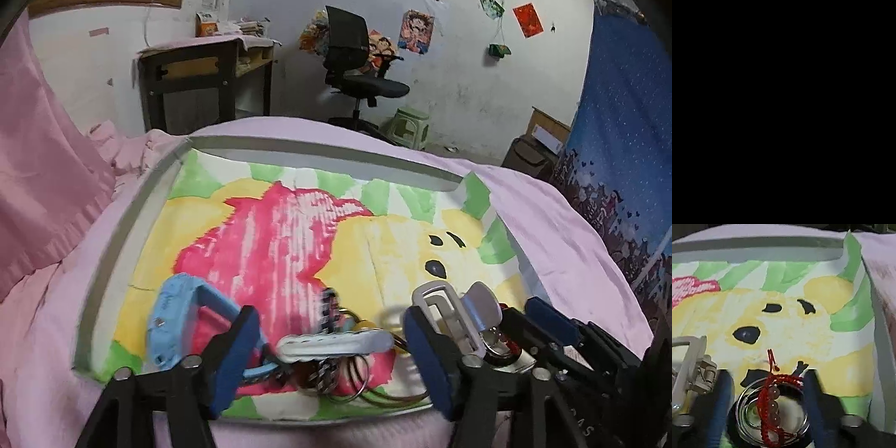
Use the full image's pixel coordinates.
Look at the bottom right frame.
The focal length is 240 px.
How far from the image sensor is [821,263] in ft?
0.893

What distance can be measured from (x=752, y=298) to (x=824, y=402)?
0.161 meters

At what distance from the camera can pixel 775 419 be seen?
131 millimetres

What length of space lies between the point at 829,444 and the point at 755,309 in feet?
0.544

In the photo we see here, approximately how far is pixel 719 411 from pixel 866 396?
9.8 cm

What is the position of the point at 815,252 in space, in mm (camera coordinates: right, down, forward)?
(40, -102, 274)

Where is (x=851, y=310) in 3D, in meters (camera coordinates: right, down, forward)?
(0.060, -0.022, 0.202)

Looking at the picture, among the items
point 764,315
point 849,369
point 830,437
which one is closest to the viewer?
point 830,437

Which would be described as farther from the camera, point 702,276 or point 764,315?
point 702,276

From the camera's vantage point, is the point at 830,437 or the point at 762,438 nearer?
the point at 830,437

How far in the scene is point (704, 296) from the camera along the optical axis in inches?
9.41

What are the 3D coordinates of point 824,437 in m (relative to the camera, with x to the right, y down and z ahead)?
(0.014, 0.035, 0.075)

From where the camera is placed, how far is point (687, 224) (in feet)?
3.575

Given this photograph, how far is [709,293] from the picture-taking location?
243 mm

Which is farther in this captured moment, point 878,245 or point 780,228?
point 780,228

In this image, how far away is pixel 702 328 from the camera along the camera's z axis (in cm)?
20.4

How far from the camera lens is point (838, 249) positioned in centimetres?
26.5

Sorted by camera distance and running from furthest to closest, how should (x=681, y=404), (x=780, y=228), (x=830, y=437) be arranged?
(x=780, y=228)
(x=681, y=404)
(x=830, y=437)

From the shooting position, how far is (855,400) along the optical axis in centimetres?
14.4

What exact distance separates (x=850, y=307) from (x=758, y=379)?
10.5 cm

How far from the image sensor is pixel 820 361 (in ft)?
0.562

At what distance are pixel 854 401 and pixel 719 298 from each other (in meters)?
0.167

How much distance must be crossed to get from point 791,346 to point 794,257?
0.143m
